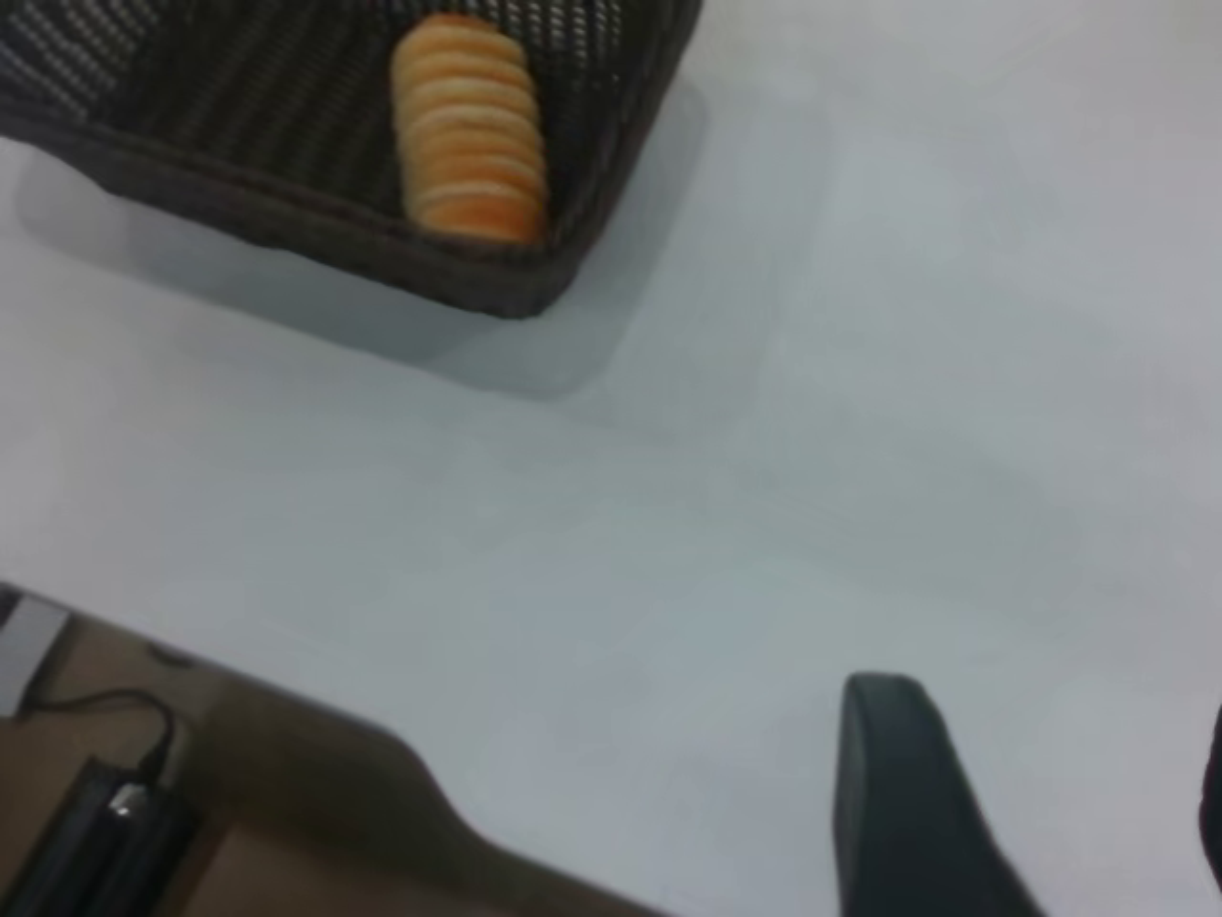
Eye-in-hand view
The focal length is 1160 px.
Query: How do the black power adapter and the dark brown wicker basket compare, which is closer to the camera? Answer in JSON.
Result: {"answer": "dark brown wicker basket"}
